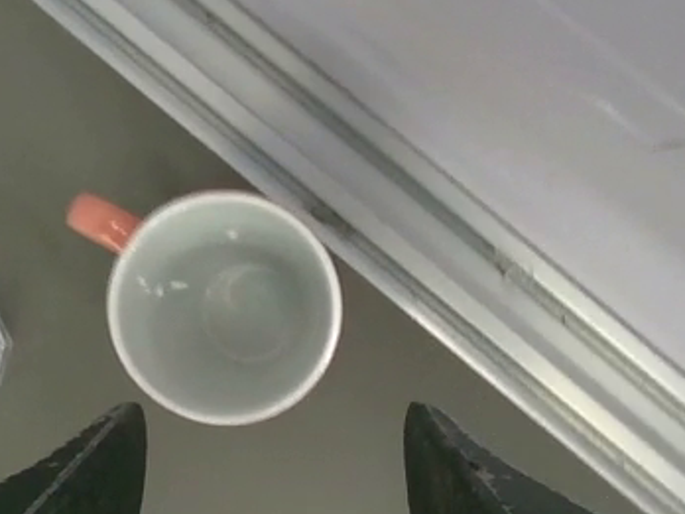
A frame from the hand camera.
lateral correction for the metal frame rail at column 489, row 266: 8 centimeters right
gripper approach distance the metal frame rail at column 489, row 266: 14 centimeters
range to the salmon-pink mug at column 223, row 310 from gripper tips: 17 centimeters
